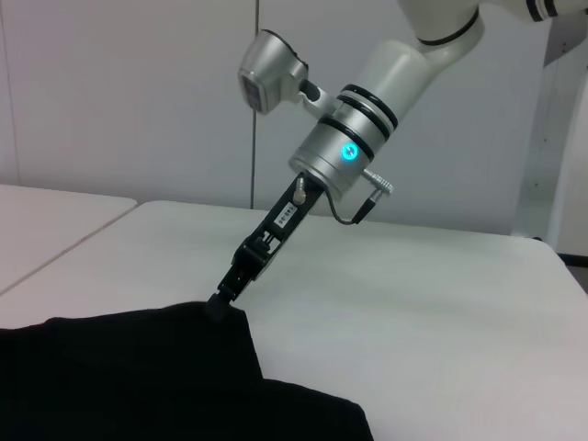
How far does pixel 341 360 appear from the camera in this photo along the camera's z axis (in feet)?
1.505

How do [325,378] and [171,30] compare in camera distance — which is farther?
[171,30]

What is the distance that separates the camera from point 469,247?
2.377 feet

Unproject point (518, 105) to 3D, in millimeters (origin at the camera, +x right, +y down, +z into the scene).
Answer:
(305, -157, 747)

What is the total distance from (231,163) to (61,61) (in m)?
0.284

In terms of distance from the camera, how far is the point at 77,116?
84.3cm

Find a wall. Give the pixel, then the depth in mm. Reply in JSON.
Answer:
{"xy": [139, 92], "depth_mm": 819}

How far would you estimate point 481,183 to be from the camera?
788 mm

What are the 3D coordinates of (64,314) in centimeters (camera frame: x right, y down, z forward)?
(-20.1, 8.2, 51.0)

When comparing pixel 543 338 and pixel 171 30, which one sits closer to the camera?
pixel 543 338

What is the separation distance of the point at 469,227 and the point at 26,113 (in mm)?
679

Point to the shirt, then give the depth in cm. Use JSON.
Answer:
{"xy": [139, 387], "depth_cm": 39.4}

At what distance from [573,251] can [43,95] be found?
2.492 m

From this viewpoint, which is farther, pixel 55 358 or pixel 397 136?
pixel 397 136

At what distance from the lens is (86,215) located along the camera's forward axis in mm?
772

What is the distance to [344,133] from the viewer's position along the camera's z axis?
44.5cm

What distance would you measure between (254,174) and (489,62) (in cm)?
35.6

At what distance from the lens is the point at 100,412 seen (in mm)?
371

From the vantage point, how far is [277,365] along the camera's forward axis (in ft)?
1.473
